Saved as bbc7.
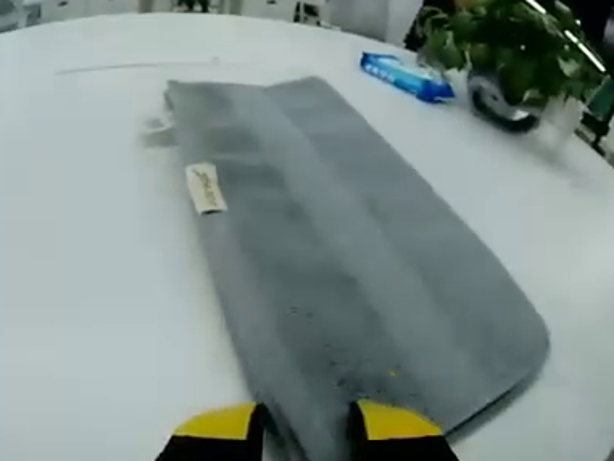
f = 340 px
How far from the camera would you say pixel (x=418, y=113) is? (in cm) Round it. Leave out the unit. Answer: 47
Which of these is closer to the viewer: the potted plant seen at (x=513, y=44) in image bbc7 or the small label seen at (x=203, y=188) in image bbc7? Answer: small label
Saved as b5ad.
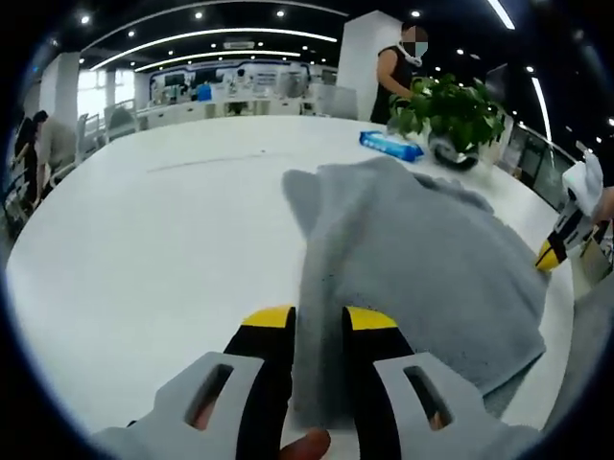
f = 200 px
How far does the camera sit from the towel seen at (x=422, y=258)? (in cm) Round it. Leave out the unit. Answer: 16
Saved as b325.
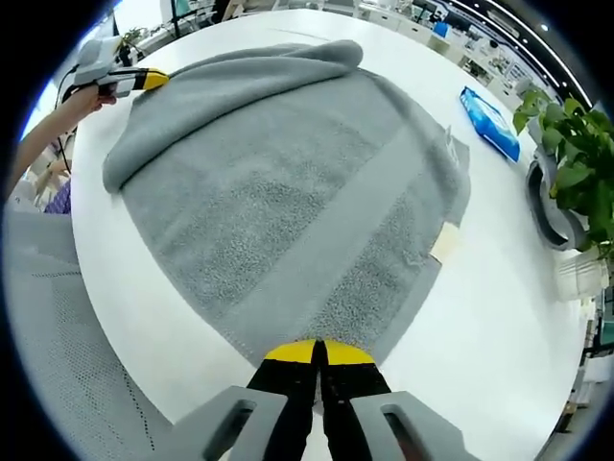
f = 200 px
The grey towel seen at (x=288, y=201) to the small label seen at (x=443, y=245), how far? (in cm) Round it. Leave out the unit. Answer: 13
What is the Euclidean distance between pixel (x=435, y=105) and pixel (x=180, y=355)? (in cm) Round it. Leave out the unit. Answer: 43
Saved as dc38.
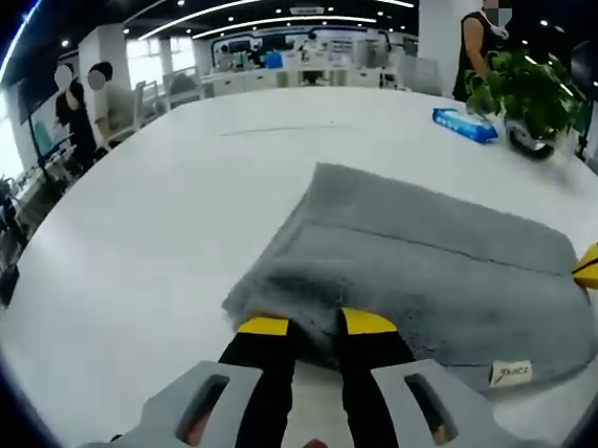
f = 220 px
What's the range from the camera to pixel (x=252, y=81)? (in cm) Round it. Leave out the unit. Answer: 211
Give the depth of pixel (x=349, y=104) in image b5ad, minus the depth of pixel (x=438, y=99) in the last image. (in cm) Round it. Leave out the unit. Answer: 136
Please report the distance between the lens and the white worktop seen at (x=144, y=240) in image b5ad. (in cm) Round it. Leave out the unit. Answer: 15
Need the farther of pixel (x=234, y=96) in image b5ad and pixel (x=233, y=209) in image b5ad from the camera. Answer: pixel (x=234, y=96) in image b5ad
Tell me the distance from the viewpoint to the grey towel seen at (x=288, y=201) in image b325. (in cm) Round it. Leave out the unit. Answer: 14
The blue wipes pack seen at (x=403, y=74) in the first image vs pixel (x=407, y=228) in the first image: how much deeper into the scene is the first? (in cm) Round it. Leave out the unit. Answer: 34
